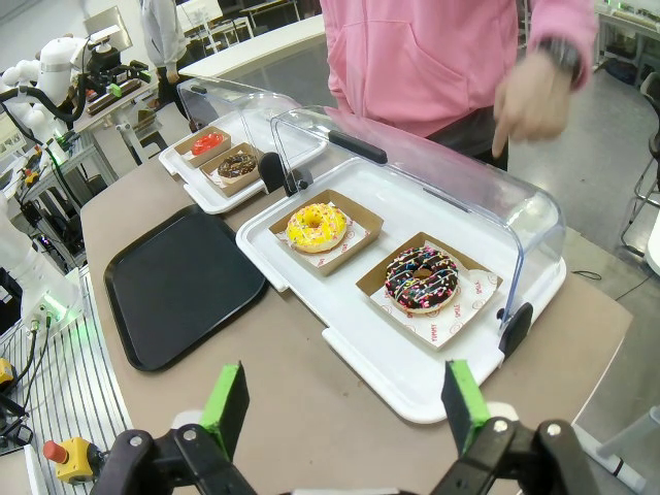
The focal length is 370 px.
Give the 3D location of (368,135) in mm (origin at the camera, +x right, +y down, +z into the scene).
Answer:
(46, -146, 435)

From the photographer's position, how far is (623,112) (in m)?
2.041

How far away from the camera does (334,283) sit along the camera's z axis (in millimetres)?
518

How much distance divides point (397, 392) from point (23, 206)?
2.187 meters

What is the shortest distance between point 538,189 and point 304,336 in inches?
12.96

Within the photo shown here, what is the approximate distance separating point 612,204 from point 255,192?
1.767 metres

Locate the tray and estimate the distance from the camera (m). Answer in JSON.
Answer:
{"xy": [178, 285], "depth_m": 0.601}

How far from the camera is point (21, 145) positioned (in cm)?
211.1

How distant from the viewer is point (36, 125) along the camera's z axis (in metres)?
1.634

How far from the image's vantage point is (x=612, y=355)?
34.4 centimetres

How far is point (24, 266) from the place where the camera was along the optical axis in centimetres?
70.1

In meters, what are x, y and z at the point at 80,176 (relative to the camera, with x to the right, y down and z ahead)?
(-1.846, -0.583, 2.273)

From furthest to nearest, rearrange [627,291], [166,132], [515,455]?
[166,132] > [627,291] > [515,455]

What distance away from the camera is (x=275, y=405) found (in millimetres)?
409

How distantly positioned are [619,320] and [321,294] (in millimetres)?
408

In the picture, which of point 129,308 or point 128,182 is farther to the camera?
point 128,182

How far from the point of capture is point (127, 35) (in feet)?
12.943

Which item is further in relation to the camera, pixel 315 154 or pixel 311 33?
pixel 311 33
